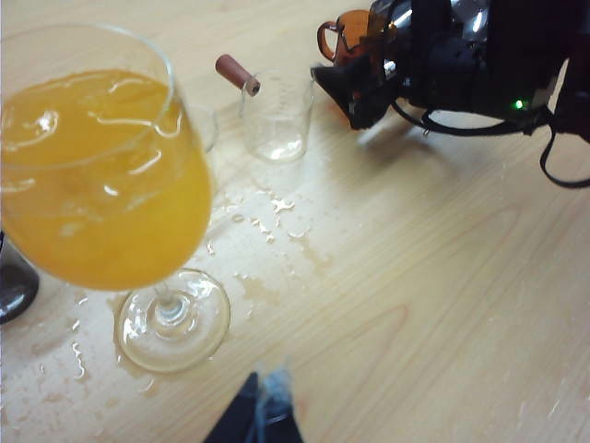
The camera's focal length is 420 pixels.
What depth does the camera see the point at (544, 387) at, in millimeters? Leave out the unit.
289
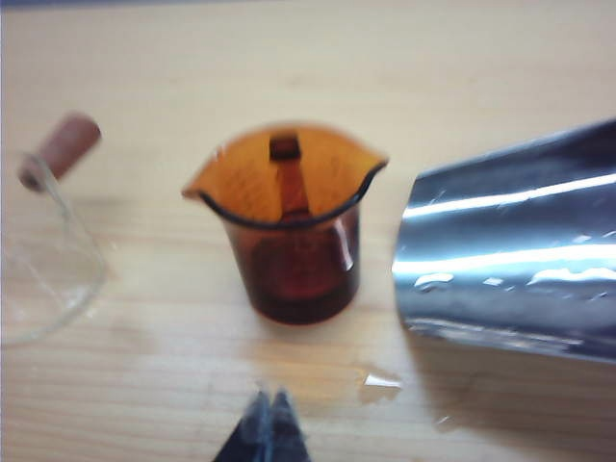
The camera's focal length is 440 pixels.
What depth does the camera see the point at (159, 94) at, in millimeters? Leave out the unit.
329
